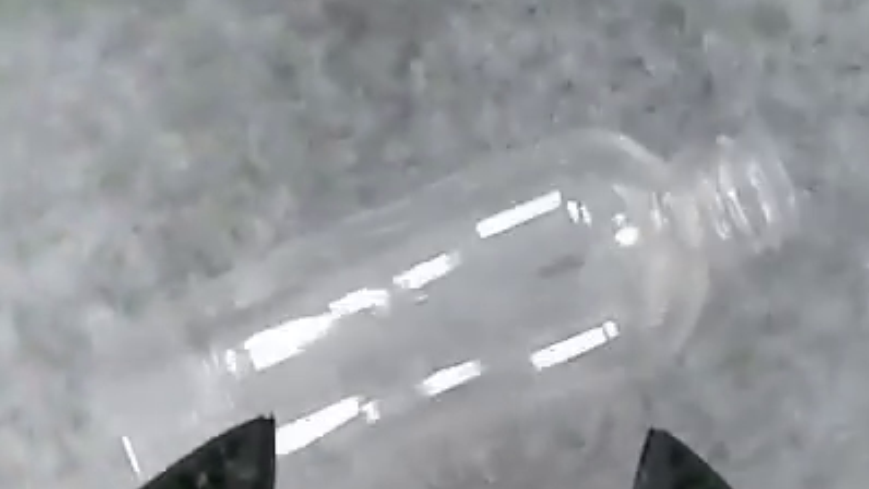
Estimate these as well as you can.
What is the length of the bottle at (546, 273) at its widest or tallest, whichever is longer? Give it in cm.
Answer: around 14.0 centimeters
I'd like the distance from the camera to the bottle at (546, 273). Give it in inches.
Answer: around 7.3 inches
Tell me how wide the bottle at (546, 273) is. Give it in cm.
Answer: around 4.5 centimeters
